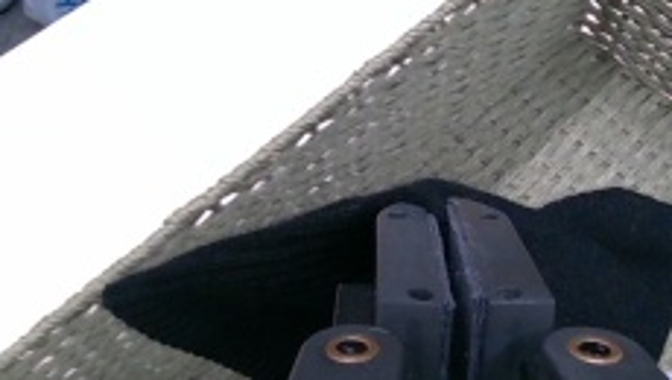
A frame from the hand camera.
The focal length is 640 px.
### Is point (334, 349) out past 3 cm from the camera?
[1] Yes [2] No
1

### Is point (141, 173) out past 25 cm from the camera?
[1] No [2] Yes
2

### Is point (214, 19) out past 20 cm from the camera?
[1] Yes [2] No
1

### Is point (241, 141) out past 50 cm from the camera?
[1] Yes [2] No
2

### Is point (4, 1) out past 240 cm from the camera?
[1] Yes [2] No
2

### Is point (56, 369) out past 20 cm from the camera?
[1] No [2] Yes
2

